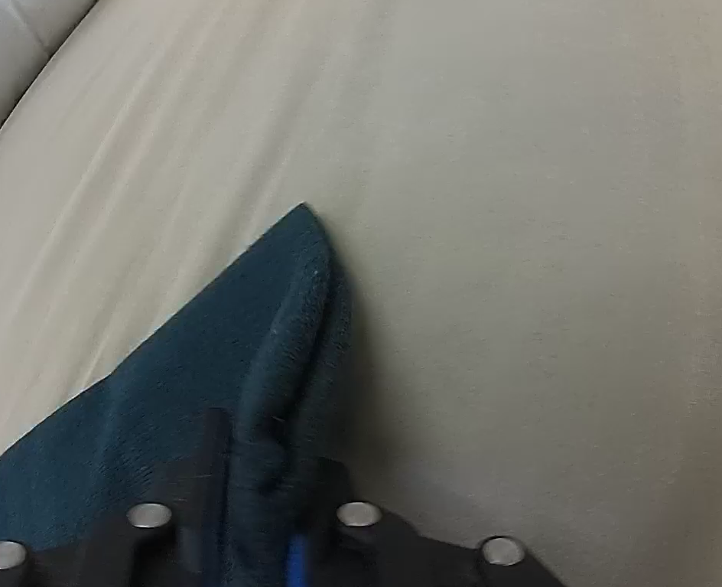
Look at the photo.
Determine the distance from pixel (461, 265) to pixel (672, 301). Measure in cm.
around 5.3 cm
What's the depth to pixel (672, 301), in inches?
around 3.6 in
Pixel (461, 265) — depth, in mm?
around 113 mm
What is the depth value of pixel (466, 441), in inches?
around 3.8 in
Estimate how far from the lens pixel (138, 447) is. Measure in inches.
around 4.6 in
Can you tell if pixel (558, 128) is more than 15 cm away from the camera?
no
